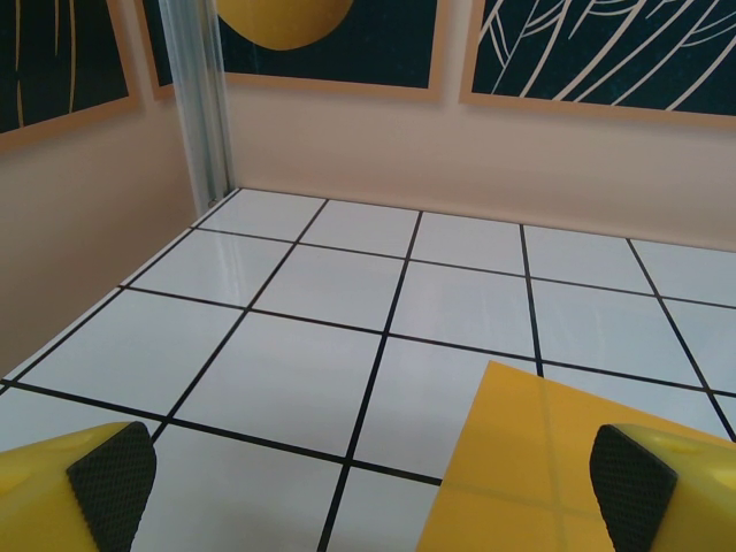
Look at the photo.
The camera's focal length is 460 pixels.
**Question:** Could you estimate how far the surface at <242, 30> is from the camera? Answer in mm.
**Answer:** around 454 millimeters

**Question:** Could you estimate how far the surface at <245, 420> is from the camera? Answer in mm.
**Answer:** around 244 millimeters

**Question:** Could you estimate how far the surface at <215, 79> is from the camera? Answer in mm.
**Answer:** around 471 millimeters

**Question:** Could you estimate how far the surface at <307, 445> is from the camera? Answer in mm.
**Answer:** around 232 millimeters

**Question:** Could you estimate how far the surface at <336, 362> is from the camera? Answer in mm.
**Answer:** around 284 millimeters

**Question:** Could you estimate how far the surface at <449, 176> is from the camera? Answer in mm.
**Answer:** around 485 millimeters

